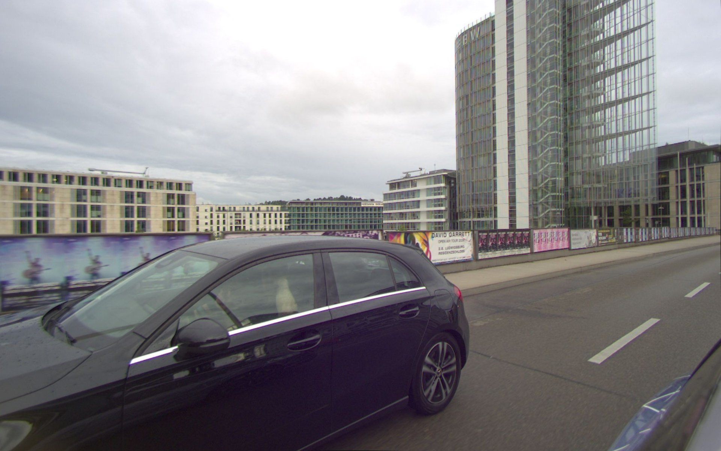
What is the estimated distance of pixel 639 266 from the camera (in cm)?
1315

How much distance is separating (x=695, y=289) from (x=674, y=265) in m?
6.41

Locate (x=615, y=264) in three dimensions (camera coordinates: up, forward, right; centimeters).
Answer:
(-157, 1428, 994)

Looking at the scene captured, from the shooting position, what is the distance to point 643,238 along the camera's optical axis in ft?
82.9

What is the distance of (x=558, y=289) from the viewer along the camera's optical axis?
8612 millimetres

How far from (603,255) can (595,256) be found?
2.88 feet

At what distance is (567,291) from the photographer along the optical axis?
8.22m

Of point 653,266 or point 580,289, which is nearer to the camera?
point 580,289

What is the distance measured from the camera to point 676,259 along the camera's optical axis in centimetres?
1611

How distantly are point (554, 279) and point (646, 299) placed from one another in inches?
111

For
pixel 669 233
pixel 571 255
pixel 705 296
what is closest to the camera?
pixel 705 296

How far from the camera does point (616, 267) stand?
12656 millimetres

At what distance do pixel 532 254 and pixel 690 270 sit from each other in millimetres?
4711

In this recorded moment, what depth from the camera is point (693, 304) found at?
22.9 feet

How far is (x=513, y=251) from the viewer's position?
42.3 ft

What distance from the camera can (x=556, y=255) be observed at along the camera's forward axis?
607 inches

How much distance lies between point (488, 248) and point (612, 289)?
383 centimetres

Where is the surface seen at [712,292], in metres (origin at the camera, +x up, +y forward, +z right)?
(-1.51, 8.28, 7.91)

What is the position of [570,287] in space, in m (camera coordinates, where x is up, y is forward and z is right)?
(-1.52, 8.84, 5.11)

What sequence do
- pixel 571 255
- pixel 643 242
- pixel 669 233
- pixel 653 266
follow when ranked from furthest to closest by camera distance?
pixel 669 233 → pixel 643 242 → pixel 571 255 → pixel 653 266

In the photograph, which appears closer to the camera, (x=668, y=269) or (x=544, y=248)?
(x=668, y=269)

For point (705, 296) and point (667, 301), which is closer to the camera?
point (667, 301)

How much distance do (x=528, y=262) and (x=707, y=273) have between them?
195 inches
